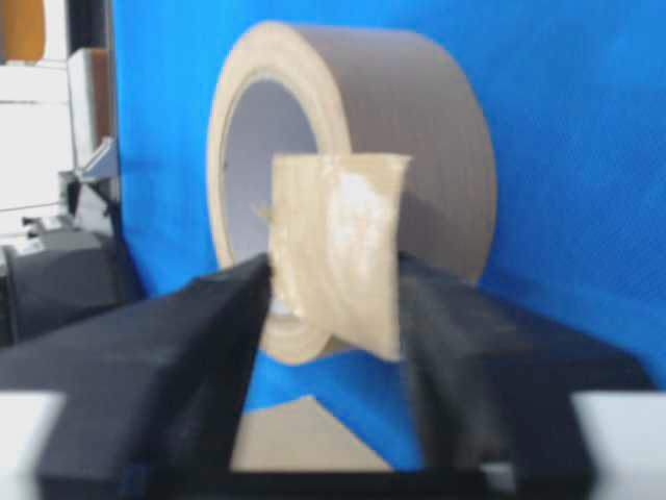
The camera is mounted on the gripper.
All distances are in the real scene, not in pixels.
Question: Estimate the distance that separates pixel 566,228 and pixel 153,186. A rough figure will do.
Answer: 32 cm

Question: Could you estimate how far pixel 606,74 is from the camera? A rough figure will do.
Answer: 13 cm

Question: Pixel 566,228 is how far from the camera? A rough figure will do.
Answer: 14 cm

Question: Say which is more distant from the camera: pixel 242,252 or pixel 547,175.
Answer: pixel 242,252

Question: Estimate the distance between the camera and pixel 605,160. A rough figure will do.
Answer: 13 cm

Question: Camera distance of pixel 630,57? A rough figure will do.
Answer: 12 cm

Question: From this vantage point, how far off is pixel 153,186? A rough figure will do.
Answer: 42 cm

